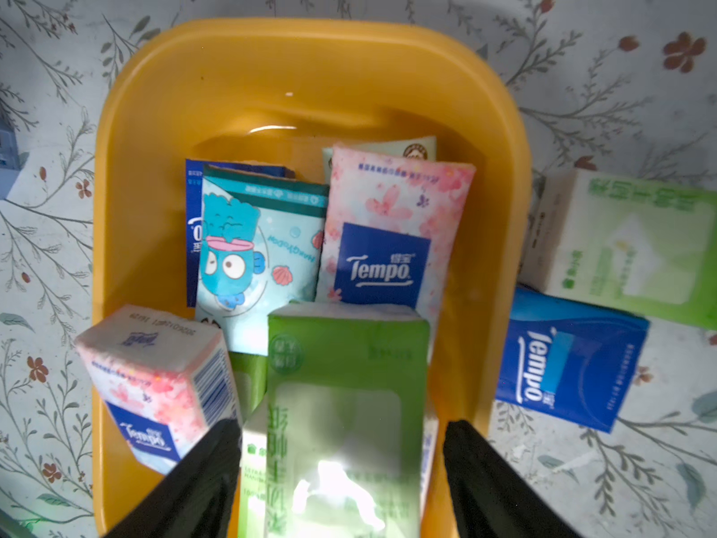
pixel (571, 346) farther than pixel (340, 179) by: 30 mm
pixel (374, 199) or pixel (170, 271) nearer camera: pixel (374, 199)
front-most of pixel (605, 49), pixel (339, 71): pixel (339, 71)
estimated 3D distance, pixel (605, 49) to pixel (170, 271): 237 mm
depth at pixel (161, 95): 118 mm
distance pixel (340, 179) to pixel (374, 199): 14 mm
